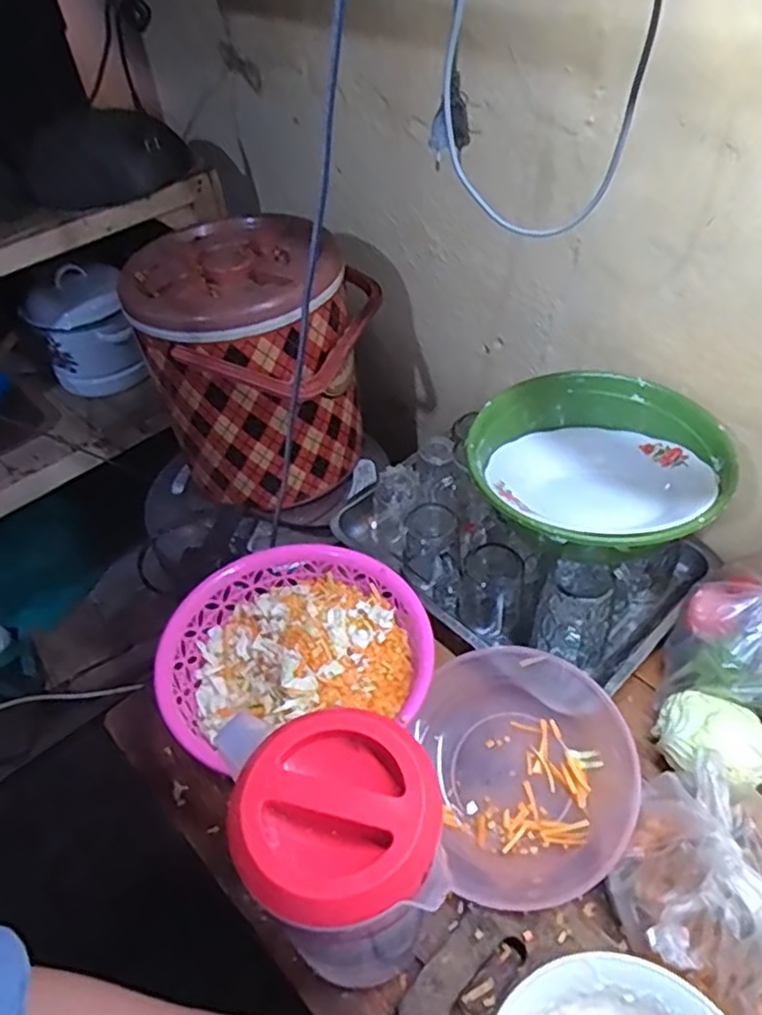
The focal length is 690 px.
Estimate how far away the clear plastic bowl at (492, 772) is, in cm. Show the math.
Endpoints: (526, 648), (526, 912)
Real span: about 24.2 cm
Span in the image = 912 - 648 = 264 px
Depth = focal length * real span / span in the image = 690 * 24.2 / 264 = 63.2 cm
